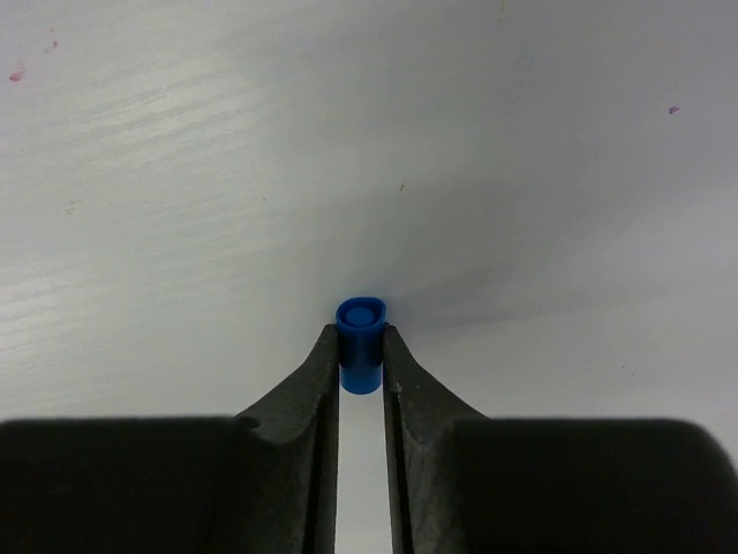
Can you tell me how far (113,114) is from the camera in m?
0.107

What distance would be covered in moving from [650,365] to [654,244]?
0.061 m

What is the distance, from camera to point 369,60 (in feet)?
0.342

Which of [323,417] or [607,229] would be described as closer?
[323,417]

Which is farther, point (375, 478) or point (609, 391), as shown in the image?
point (375, 478)

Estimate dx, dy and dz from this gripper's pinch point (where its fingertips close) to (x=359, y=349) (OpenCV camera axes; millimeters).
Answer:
(-1, 1, -9)

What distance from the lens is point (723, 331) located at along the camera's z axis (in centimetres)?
16.8

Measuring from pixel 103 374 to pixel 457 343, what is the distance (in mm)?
127

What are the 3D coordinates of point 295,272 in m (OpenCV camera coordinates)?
(-0.022, -0.002, 0.139)

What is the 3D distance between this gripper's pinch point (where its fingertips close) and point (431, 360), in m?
0.032

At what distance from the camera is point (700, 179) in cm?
12.9

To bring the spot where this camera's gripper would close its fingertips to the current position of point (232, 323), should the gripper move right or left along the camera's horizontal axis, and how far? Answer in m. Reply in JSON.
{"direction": "left", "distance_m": 0.043}

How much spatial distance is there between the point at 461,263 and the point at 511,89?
52 mm

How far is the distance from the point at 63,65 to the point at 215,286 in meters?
0.067

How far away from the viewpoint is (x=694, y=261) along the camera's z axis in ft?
0.481

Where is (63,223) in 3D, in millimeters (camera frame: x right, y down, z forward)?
(-84, -15, 123)

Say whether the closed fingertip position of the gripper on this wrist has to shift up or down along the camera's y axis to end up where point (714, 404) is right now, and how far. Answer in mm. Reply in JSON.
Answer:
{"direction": "down", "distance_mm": 35}

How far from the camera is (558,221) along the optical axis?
0.134 meters

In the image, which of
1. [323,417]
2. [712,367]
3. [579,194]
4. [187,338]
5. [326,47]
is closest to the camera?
[323,417]

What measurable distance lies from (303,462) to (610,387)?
16.9 centimetres

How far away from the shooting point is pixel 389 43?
10.2 centimetres

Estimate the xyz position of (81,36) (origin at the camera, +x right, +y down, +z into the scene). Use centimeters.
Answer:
(-6.2, -5.3, 9.7)

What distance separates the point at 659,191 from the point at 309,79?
104 millimetres

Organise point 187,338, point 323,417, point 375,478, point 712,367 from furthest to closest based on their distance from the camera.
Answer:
point 375,478 → point 712,367 → point 187,338 → point 323,417

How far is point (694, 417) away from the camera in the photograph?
20.0 cm

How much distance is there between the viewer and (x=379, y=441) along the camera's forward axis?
0.194m

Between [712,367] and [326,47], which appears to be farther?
[712,367]
